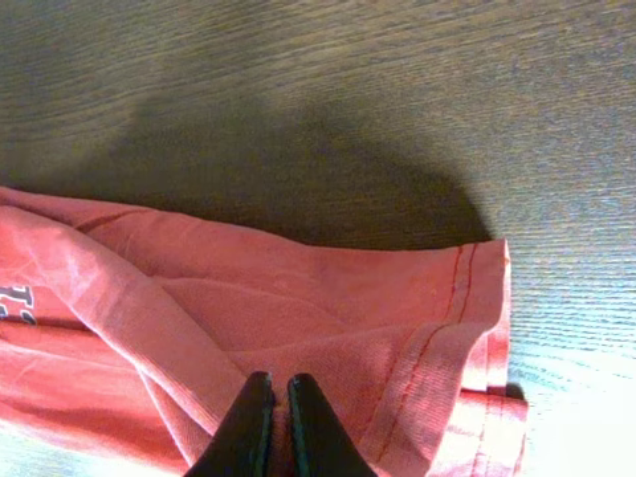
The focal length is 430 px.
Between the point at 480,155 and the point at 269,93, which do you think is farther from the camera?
the point at 269,93

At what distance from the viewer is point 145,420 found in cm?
30.2

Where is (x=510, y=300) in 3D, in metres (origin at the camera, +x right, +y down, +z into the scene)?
(0.095, 0.031, 0.222)

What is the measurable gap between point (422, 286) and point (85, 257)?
19.5cm

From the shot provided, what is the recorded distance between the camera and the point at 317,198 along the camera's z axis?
0.240m

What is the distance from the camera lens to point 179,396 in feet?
0.710

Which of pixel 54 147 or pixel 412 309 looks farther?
pixel 54 147

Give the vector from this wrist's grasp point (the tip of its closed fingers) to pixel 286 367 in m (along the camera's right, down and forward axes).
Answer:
(-0.007, 0.031, 0.124)

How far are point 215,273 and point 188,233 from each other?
30 millimetres

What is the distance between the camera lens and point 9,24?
0.908 ft

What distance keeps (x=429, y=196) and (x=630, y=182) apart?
83mm

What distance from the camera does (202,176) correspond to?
0.845 feet

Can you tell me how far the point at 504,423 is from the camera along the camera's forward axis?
232 millimetres

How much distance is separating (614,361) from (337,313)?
0.434 ft

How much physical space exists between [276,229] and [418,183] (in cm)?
8.3

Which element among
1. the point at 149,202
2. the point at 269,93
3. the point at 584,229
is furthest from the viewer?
the point at 149,202

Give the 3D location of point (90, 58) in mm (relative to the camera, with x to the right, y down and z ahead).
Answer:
(-147, -116, 263)

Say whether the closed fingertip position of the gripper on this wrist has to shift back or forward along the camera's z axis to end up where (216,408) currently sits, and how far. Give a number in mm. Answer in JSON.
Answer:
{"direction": "forward", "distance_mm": 116}

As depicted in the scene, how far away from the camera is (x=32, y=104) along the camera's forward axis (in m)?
0.284

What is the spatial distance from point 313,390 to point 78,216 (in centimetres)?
25.4

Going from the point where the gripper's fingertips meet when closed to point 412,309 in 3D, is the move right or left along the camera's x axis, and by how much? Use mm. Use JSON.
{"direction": "right", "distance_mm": 55}

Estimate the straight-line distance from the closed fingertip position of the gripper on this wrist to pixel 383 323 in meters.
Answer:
0.135

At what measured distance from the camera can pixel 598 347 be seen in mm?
216

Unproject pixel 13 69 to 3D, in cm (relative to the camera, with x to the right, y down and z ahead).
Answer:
(-21.5, -12.0, 28.3)

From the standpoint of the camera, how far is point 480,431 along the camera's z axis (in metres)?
0.236

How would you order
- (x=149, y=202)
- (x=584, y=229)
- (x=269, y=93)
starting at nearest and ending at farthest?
(x=584, y=229), (x=269, y=93), (x=149, y=202)
